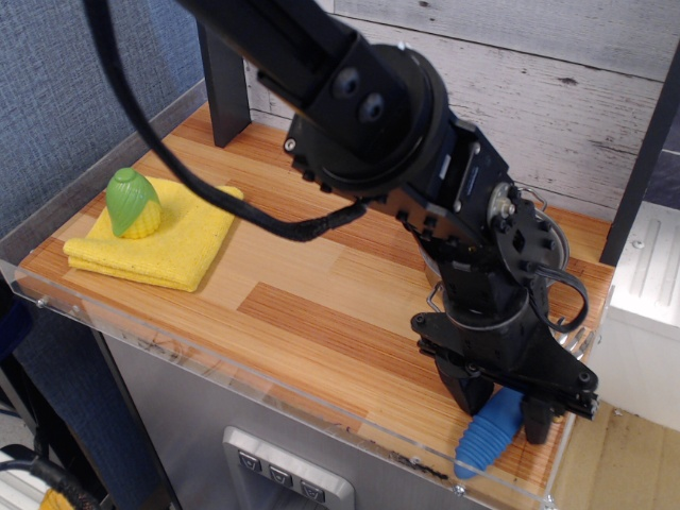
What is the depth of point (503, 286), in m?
0.286
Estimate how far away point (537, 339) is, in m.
0.334
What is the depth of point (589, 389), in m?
0.307
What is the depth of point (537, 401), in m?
0.331
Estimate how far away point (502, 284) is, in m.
0.284
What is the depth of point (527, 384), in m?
0.339
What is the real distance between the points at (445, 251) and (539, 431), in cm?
12.9
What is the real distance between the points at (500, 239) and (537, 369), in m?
0.101
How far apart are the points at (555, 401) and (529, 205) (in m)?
0.103
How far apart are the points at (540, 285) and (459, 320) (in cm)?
5.1
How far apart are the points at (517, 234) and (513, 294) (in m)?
0.044
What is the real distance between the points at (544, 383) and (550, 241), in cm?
7.1
